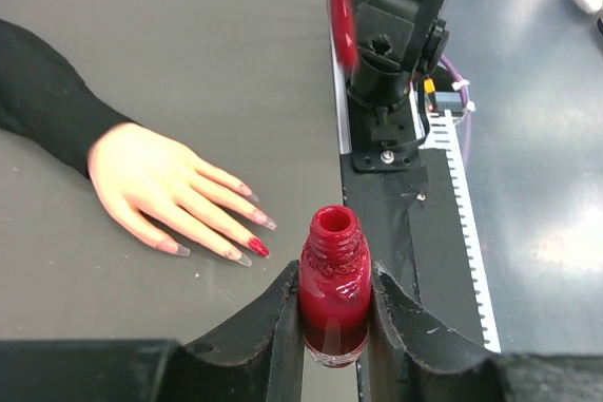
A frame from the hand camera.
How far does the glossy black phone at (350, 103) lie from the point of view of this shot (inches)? no glossy black phone visible
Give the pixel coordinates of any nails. (257, 246)
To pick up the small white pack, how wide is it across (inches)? not in the image
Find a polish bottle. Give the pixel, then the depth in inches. (334, 302), 4.1 in
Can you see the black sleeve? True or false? true
